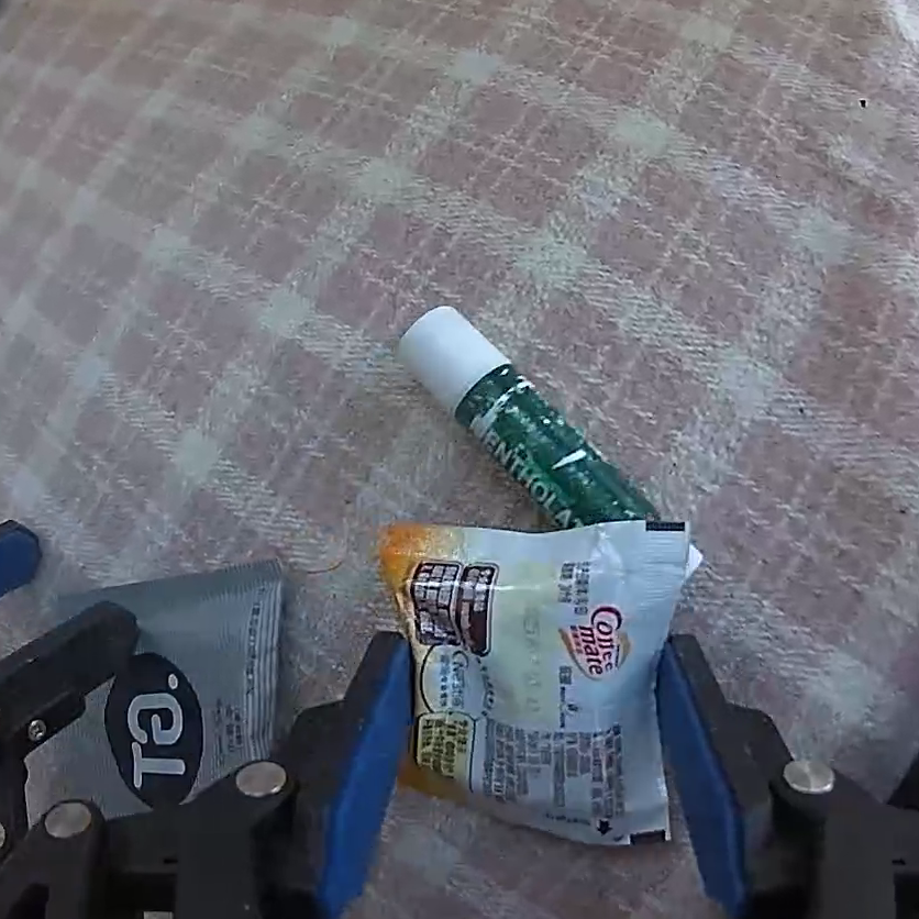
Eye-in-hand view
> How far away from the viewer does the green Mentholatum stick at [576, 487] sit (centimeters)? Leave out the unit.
11.9
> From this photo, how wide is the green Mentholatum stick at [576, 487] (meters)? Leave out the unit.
0.014
